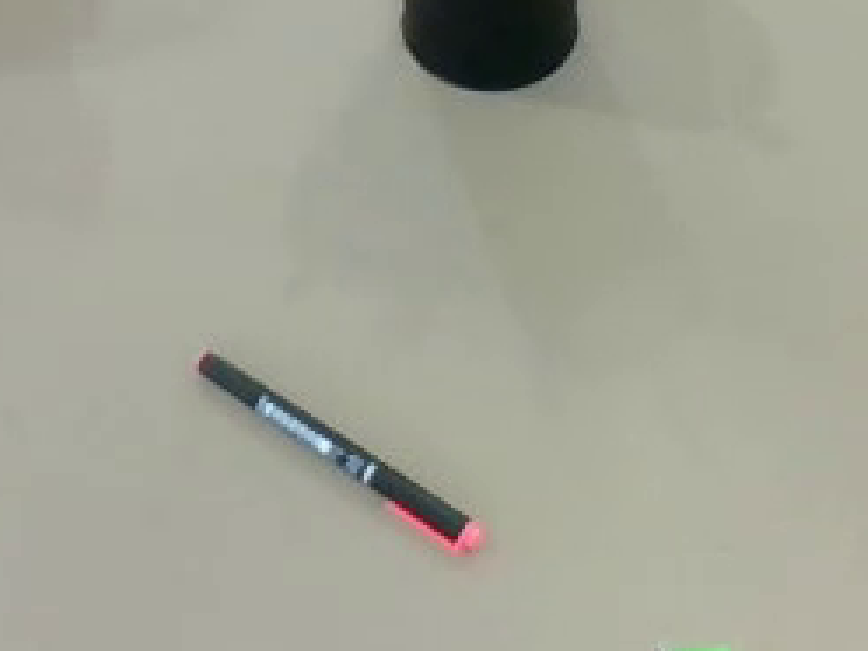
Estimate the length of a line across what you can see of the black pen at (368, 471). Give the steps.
Actual span: about 13.4 cm
Edge pixels: (200, 359), (477, 544)
Apparent span = sqrt((477 - 200)^2 + (544 - 359)^2) = 333 px
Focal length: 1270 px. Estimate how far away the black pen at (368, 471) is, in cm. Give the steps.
Distance from the camera = focal length * actual span / apparent span = 1270 * 13.4 / 333 = 51.1 cm
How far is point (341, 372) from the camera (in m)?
0.513
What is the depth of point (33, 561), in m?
0.495
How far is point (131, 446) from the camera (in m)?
0.511
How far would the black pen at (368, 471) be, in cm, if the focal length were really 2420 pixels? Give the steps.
Distance from the camera = focal length * actual span / apparent span = 2420 * 13.4 / 333 = 97.4 cm
